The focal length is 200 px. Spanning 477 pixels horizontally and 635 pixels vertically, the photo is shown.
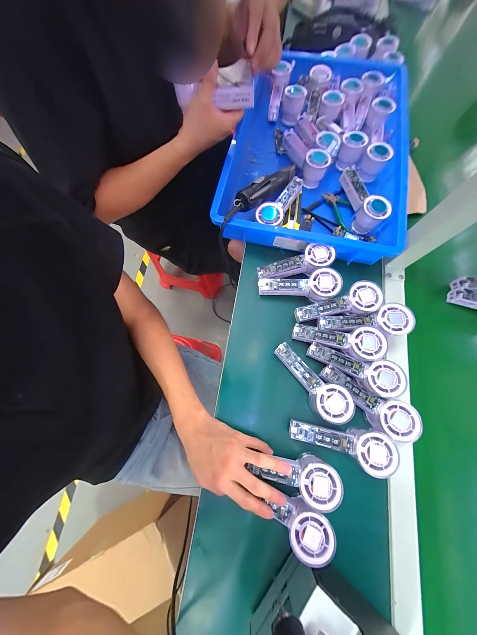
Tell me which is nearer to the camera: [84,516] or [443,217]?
[443,217]

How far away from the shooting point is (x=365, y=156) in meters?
0.46

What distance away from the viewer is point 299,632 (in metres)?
0.20

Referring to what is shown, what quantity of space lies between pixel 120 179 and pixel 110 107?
110mm

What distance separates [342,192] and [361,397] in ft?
1.50

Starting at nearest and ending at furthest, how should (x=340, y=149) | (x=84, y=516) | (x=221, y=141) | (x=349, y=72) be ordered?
(x=221, y=141) → (x=340, y=149) → (x=349, y=72) → (x=84, y=516)

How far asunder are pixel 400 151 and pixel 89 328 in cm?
68.4

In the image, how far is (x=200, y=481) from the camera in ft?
1.03

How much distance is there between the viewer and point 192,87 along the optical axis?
1.210 feet

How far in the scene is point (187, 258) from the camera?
2.396 ft

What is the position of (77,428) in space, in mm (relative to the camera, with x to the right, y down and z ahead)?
(-276, 190, 351)

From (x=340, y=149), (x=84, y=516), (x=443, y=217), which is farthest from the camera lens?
(x=84, y=516)

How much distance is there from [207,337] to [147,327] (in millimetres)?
830

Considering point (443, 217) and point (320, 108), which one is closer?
point (443, 217)

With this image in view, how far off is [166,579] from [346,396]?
79.2 cm

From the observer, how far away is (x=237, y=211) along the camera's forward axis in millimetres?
398

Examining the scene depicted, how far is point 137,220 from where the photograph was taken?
2.102 ft

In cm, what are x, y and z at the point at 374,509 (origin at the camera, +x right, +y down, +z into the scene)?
(21.6, 30.7, 32.6)

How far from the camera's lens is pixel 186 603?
0.30 m

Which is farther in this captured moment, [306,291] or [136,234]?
[136,234]

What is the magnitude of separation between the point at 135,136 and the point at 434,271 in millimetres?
888

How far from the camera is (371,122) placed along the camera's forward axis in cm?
52.3

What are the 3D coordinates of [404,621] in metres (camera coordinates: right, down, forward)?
(0.234, 0.430, 0.289)
